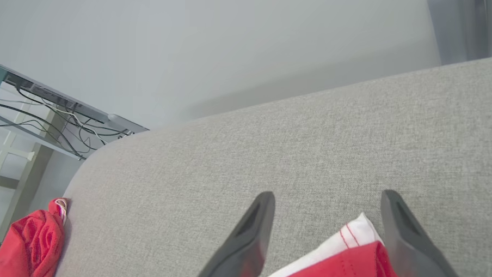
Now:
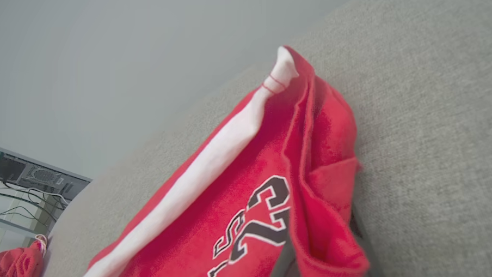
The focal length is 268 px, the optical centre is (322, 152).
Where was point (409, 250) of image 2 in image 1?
out of view
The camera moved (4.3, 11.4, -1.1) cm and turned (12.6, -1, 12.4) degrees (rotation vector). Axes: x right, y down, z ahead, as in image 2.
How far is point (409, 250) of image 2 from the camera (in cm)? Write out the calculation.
Match in image 1: out of view, so can't triangulate
Depth by eye ≈ 8.7 cm
